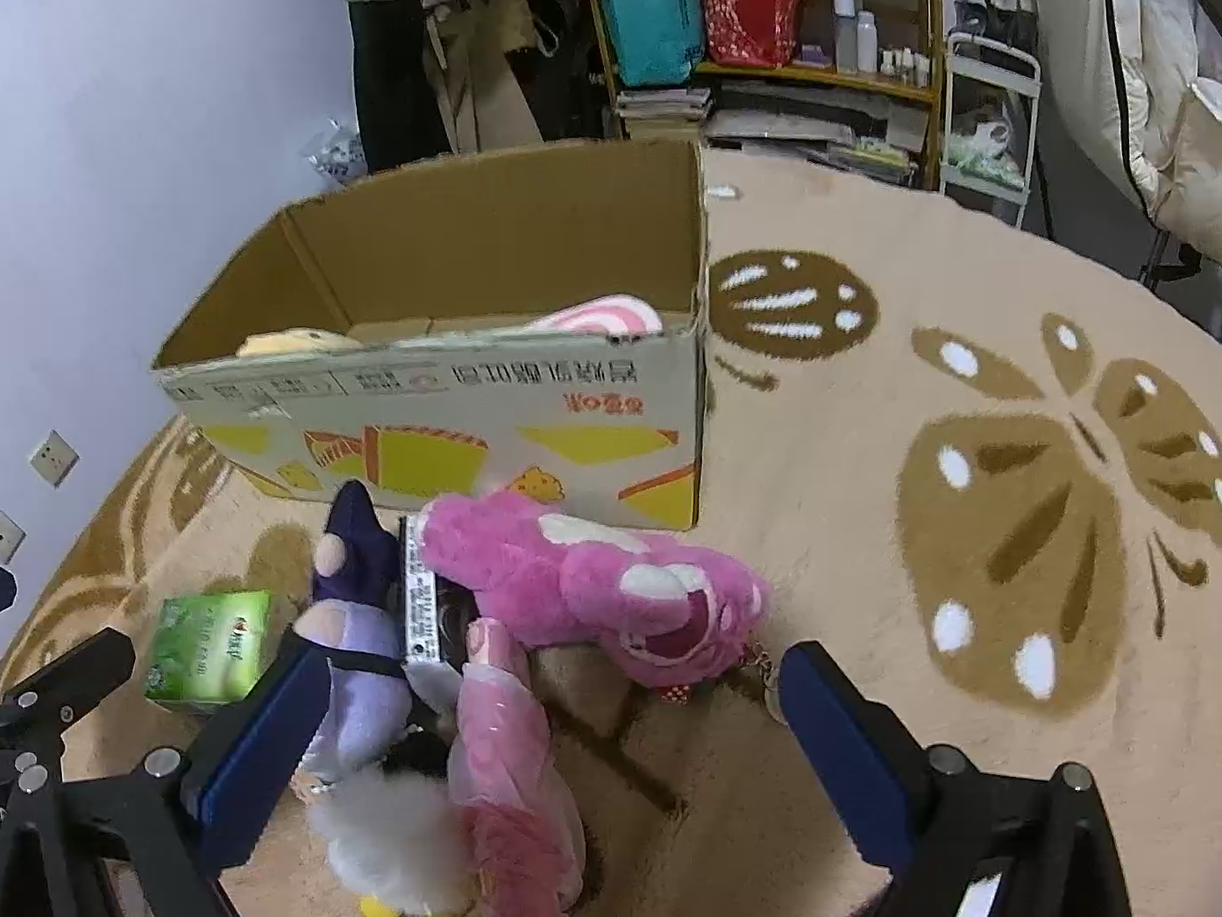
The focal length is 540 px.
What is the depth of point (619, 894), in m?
0.15
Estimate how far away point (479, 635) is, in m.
0.17
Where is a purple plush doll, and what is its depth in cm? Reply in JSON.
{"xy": [359, 556], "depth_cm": 18.1}
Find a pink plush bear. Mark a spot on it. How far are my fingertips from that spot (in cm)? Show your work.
Where the fingertips would meet: pixel (559, 639), depth: about 12.9 cm
Pink plush bear: pixel (671, 611), depth: about 14.7 cm
Ahead = object depth - fingertip depth = 14.7 - 12.9 = 1.8 cm
Right of the fingertips: about 3.1 cm
Down from the fingertips: about -0.3 cm
Distance = sqrt(ahead^2 + right^2 + down^2) = sqrt(1.8^2 + 3.1^2 + (-0.3)^2) = 3.6 cm
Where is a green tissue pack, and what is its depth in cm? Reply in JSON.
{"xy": [208, 643], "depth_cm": 19.7}
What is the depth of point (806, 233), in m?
0.34
